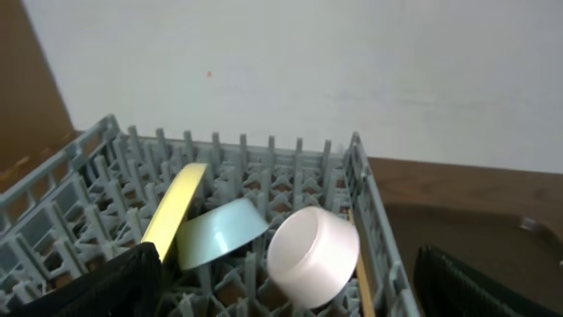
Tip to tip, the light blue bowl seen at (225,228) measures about 4.0 in.
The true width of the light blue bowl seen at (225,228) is 2.0 in.
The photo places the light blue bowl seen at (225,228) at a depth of 12.5 in.
